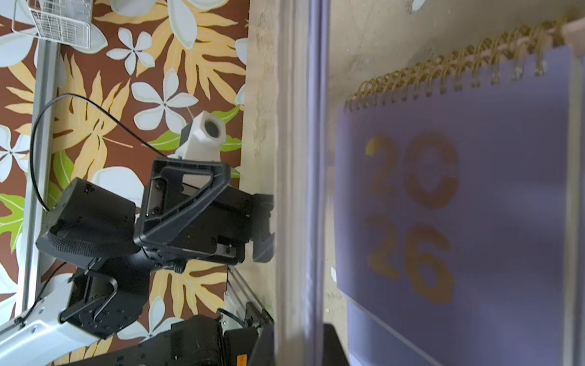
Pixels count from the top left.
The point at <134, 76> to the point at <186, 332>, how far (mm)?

529 millimetres.

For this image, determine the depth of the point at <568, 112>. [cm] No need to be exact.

11 centimetres.

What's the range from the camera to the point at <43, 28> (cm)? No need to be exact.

60 centimetres.

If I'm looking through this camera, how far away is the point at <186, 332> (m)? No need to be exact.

0.50 metres.

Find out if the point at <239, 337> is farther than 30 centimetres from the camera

Yes.

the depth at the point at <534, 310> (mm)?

120 millimetres.

